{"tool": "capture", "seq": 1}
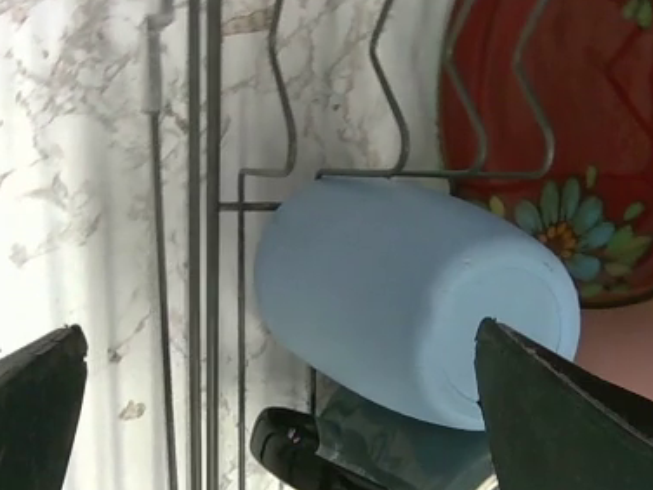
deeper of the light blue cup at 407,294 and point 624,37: point 624,37
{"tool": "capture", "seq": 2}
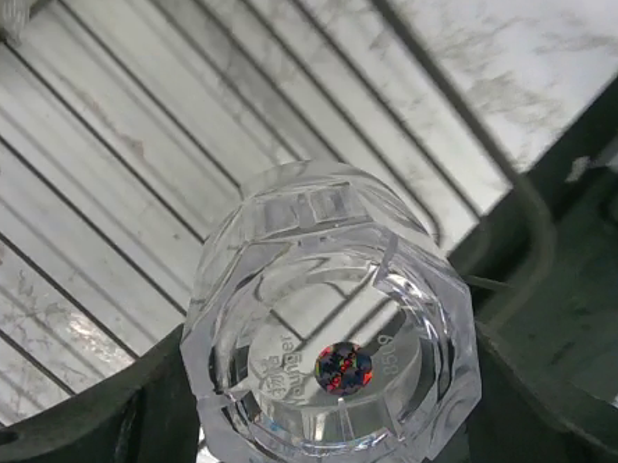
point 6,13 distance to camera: 7.3 in
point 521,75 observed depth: 12.4 in
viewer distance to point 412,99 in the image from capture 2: 11.9 in
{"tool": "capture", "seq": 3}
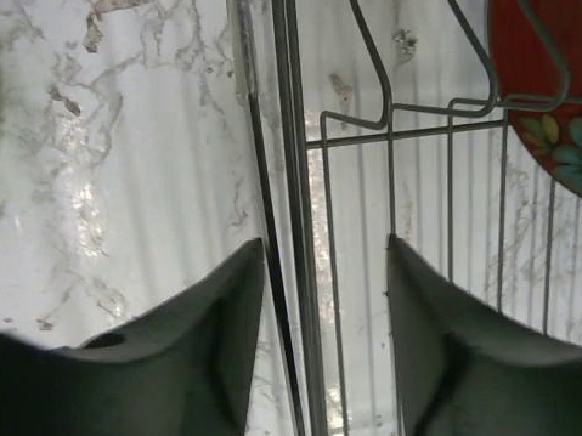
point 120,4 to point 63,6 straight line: 0.8 in
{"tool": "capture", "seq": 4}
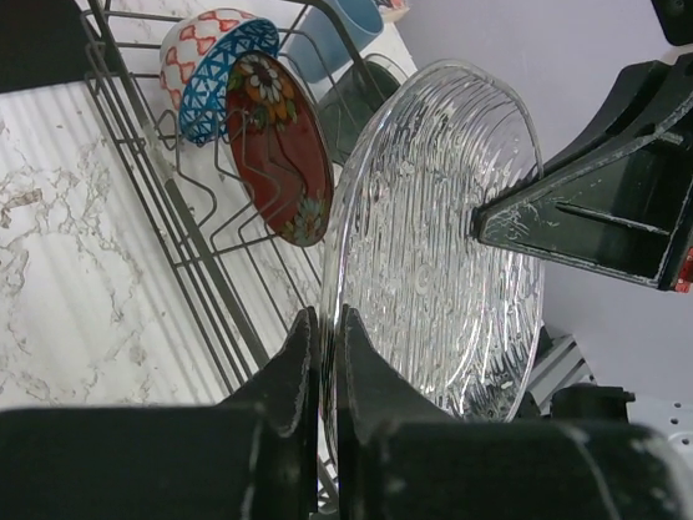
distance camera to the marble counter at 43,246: 13.1 in
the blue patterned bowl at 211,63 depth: 13.8 in
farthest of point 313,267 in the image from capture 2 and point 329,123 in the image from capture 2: point 329,123 in the image from capture 2
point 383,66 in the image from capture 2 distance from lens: 11.7 in
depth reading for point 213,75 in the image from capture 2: 11.1 in
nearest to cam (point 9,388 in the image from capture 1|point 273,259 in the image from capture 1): point 9,388 in the image from capture 1
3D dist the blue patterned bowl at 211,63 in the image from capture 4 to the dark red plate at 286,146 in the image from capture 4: 3.2 in
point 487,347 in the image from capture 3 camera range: 2.6 in
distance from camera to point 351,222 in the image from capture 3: 9.4 in
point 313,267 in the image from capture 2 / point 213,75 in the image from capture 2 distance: 7.4 in
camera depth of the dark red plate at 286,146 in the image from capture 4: 15.5 in
